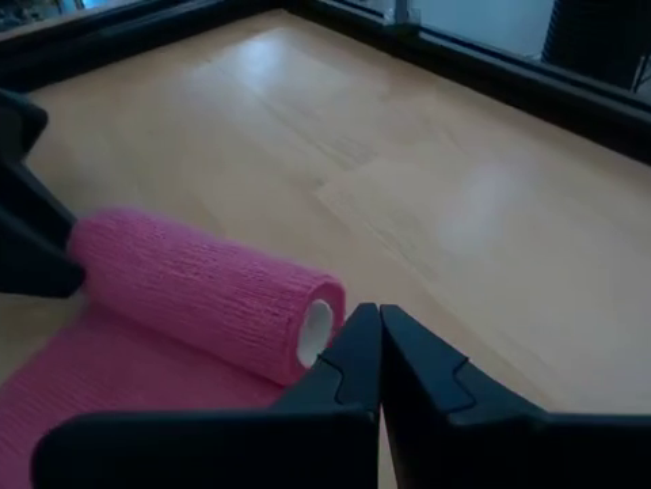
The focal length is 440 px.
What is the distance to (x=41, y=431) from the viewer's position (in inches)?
5.46

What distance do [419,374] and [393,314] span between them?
3.0 centimetres

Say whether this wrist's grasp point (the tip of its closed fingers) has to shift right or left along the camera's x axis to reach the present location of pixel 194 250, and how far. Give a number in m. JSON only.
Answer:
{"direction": "left", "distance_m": 0.055}

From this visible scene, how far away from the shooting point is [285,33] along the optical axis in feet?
1.120

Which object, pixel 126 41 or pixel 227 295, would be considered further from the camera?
pixel 126 41

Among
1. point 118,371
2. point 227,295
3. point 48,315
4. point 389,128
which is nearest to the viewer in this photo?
point 227,295

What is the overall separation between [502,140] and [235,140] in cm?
14.0

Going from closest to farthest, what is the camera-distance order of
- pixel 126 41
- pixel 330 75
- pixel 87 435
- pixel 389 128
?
pixel 87 435
pixel 389 128
pixel 330 75
pixel 126 41

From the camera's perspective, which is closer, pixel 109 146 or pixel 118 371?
pixel 118 371

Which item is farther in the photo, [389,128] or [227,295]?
[389,128]

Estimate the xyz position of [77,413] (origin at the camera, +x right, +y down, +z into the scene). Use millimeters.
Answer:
(-79, 54, 142)

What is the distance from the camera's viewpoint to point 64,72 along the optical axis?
0.337 m

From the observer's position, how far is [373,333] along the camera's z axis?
86 mm

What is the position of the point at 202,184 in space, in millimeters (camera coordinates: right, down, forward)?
(-61, -30, 220)

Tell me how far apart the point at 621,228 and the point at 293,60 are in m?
0.230

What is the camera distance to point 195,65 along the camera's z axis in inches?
12.55

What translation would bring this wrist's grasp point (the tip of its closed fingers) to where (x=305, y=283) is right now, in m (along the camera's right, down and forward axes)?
(-0.019, -0.008, 0.016)

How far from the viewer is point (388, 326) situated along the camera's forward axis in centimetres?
8.9

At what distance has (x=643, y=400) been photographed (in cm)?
12.2

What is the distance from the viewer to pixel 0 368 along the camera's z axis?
15.8 cm

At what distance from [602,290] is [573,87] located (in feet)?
0.400

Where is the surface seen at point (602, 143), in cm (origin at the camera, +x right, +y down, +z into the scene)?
(13.2, -4.8, 20.5)

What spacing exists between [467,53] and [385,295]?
0.176m

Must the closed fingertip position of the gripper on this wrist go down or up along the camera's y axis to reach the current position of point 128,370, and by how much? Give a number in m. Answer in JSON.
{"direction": "down", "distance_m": 0.024}

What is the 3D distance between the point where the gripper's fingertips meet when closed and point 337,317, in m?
0.029

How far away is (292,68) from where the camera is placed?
0.974ft

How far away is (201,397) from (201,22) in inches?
13.65
